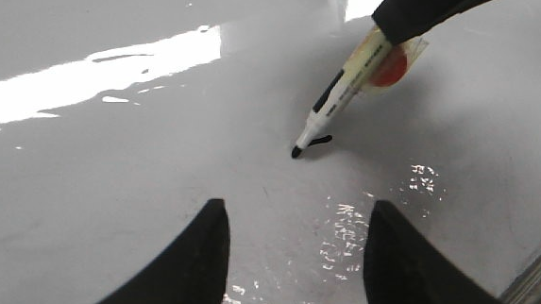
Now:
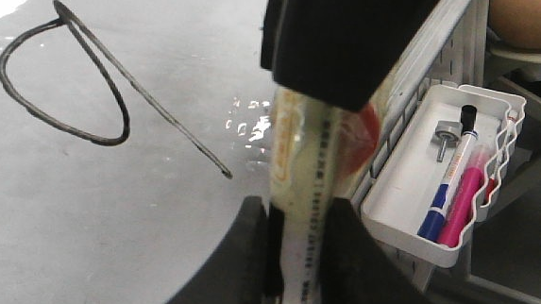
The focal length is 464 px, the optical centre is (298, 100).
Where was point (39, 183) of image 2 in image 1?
[302, 253]
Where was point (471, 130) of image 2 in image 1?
out of view
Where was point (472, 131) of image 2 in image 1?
out of view
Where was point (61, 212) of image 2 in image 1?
[312, 279]
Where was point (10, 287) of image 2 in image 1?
out of view
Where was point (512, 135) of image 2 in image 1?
out of view
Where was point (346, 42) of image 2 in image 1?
moved
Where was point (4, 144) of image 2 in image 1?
[287, 218]
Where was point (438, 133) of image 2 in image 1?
out of view
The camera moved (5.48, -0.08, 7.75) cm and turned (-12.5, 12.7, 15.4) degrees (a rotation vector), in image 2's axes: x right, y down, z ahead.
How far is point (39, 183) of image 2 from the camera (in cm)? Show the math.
In image 1: (302, 253)
Lens distortion: small
Without the rotation = (302, 253) rotated by (12.5, -12.7, -15.4) degrees = (227, 156)
Disparity in x = 227 - 39 = 188 px
Pixels from centre = 227 - 298 = -71 px
Depth = (focal length * move right - pixels from centre * move ahead) / disparity = (464 * 5.48 - (-71) * 7.75) / 188 = (2542.72 - (-550.25)) / 188 = 3092.97 / 188 = 16.5 cm
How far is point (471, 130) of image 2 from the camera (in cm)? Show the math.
In image 1: out of view, so can't triangulate
Depth by eye: about 48.6 cm
